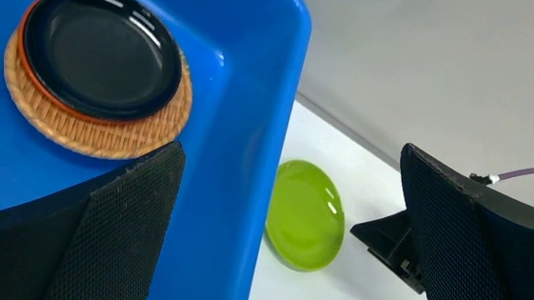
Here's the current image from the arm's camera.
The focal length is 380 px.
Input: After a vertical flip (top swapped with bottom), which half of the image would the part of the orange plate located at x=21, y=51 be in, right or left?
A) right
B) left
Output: B)
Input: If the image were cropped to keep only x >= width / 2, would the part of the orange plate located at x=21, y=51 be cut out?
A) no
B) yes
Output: B)
